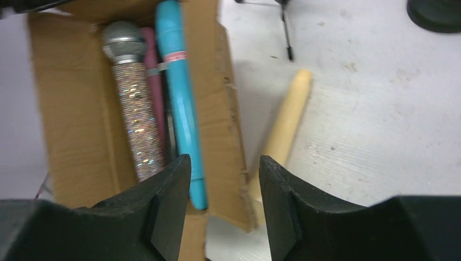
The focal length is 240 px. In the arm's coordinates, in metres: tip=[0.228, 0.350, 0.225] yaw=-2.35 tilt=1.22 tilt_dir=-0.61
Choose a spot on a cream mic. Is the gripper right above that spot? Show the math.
Cream mic: at (282, 128)
Where the gripper would land: (289, 185)
Gap right in the picture ≈ 0.003 m
Gap up in the picture ≈ 0.079 m
Picture right, in the arm's axes = (cos(yaw), sin(yaw)) = (cos(-2.35), sin(-2.35)) = (-0.703, -0.711)
Picture up, in the arm's axes = (-sin(yaw), cos(yaw)) = (0.711, -0.703)
Move = gap right × picture right + gap up × picture up = 0.003 × (-0.703, -0.711) + 0.079 × (0.711, -0.703) = (0.054, -0.058) m
Target = tip + move = (0.228, 0.350) + (0.054, -0.058) = (0.282, 0.292) m
Length of the move = √(0.054² + (-0.058)²) = 0.079 m
Lined up (within 0.02 m)? 0.079 ≥ 0.02, so no
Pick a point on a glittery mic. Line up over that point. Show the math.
Glittery mic: at (136, 119)
Where the gripper would land: (289, 185)
Gap right in the picture ≈ -0.160 m
Gap up in the picture ≈ 0.077 m
Picture right, in the arm's axes = (cos(yaw), sin(yaw)) = (cos(-2.35), sin(-2.35)) = (-0.703, -0.711)
Picture up, in the arm's axes = (-sin(yaw), cos(yaw)) = (0.711, -0.703)
Move = gap right × picture right + gap up × picture up = -0.160 × (-0.703, -0.711) + 0.077 × (0.711, -0.703) = (0.167, 0.060) m
Target = tip + move = (0.228, 0.350) + (0.167, 0.060) = (0.395, 0.410) m
Length of the move = √(0.167² + 0.060²) = 0.177 m
Already lined up (within 0.02 m)? 0.177 ≥ 0.02, so no
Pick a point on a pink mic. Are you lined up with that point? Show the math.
Pink mic: at (155, 98)
Where the gripper would land: (289, 185)
Gap right in the picture ≈ -0.140 m
Gap up in the picture ≈ 0.108 m
Picture right, in the arm's axes = (cos(yaw), sin(yaw)) = (cos(-2.35), sin(-2.35)) = (-0.703, -0.711)
Picture up, in the arm's axes = (-sin(yaw), cos(yaw)) = (0.711, -0.703)
Move = gap right × picture right + gap up × picture up = -0.140 × (-0.703, -0.711) + 0.108 × (0.711, -0.703) = (0.175, 0.024) m
Target = tip + move = (0.228, 0.350) + (0.175, 0.024) = (0.403, 0.374) m
Length of the move = √(0.175² + 0.024²) = 0.177 m
Lined up (within 0.02 m)? 0.177 ≥ 0.02, so no
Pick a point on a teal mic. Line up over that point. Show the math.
Teal mic: at (182, 103)
Where the gripper would land: (289, 185)
Gap right in the picture ≈ -0.082 m
Gap up in the picture ≈ 0.080 m
Picture right, in the arm's axes = (cos(yaw), sin(yaw)) = (cos(-2.35), sin(-2.35)) = (-0.703, -0.711)
Picture up, in the arm's axes = (-sin(yaw), cos(yaw)) = (0.711, -0.703)
Move = gap right × picture right + gap up × picture up = -0.082 × (-0.703, -0.711) + 0.080 × (0.711, -0.703) = (0.115, 0.002) m
Target = tip + move = (0.228, 0.350) + (0.115, 0.002) = (0.343, 0.352) m
Length of the move = √(0.115² + 0.002²) = 0.115 m
Already lined up (within 0.02 m)? 0.115 ≥ 0.02, so no
